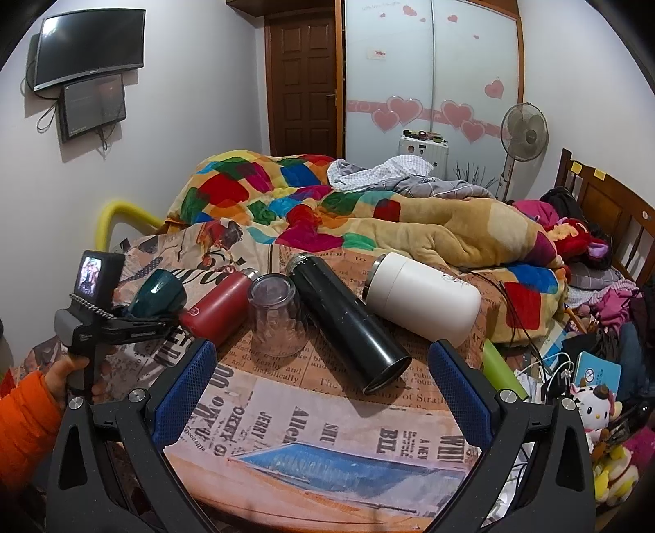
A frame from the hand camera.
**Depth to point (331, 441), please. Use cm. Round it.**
Around 21 centimetres.

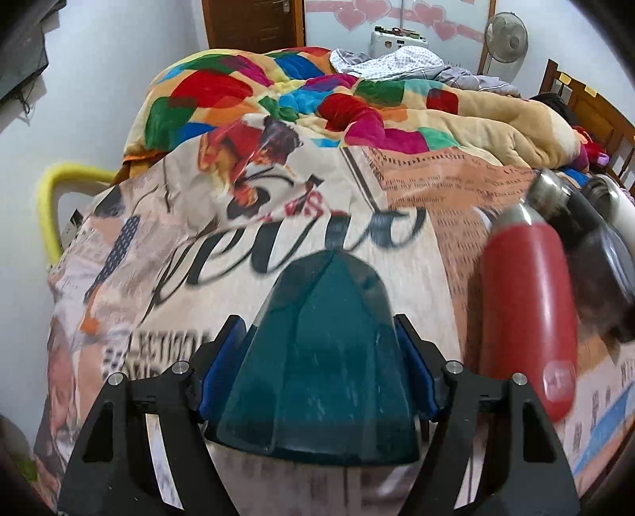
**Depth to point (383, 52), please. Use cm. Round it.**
Around 109 centimetres.

